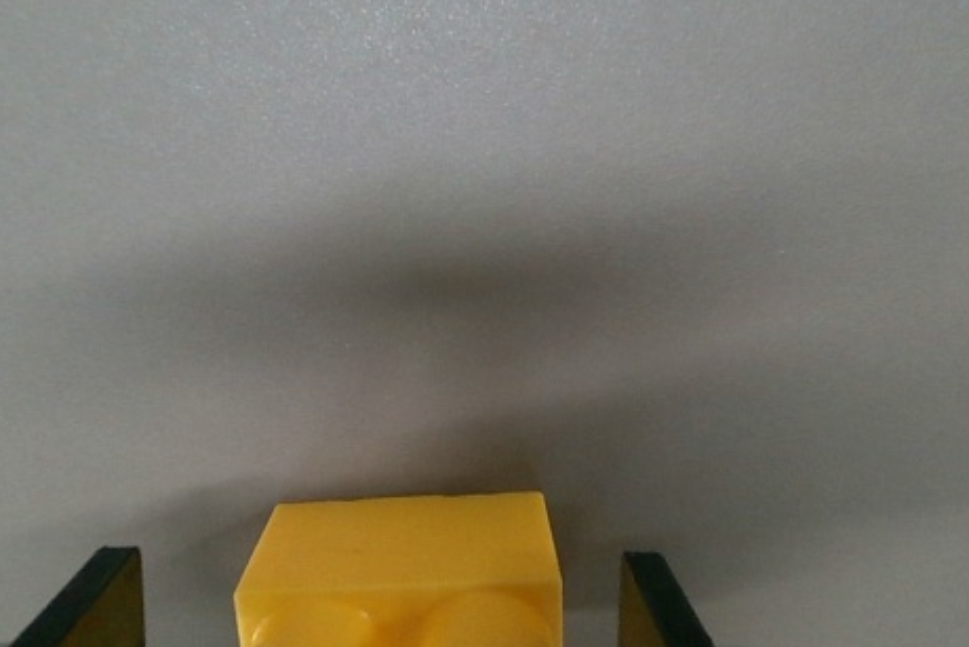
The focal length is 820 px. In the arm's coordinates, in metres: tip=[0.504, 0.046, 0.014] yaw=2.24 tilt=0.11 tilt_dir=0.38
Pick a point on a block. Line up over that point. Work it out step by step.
Block: pixel (401, 622)
Spot straight below the gripper: (385, 570)
Error right in the picture: about 0.004 m
Error up in the picture: about -0.003 m
Picture right, in the arm's axes = (cos(yaw), sin(yaw)) = (cos(2.24), sin(2.24)) = (-0.620, 0.784)
Picture up, in the arm's axes = (-sin(yaw), cos(yaw)) = (-0.784, -0.620)
Move = error right * picture right + error up * picture up = 0.004 * (-0.620, 0.784) + (-0.003) * (-0.784, -0.620) = (0.000, 0.005) m
New position = tip + move = (0.504, 0.046) + (0.000, 0.005) = (0.504, 0.051) m
Length of the move = sqrt(0.000^2 + 0.005^2) = 0.005 m
Lined up before moving (within 0.02 m)? 0.005 < 0.02, so yes
